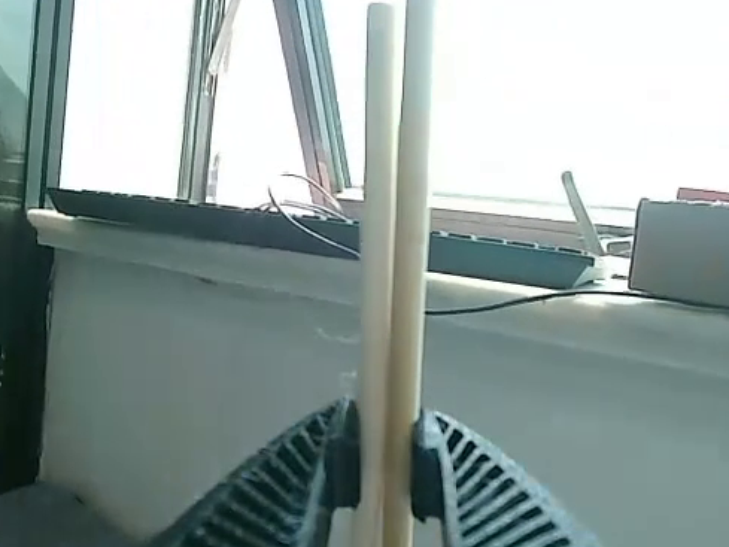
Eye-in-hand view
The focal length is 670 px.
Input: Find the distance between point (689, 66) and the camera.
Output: I'd say 679 mm.
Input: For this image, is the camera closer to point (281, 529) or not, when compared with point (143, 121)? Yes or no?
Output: Yes
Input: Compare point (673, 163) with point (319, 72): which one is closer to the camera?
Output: It's point (673, 163).
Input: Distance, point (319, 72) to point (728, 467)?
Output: Just about 722 mm.
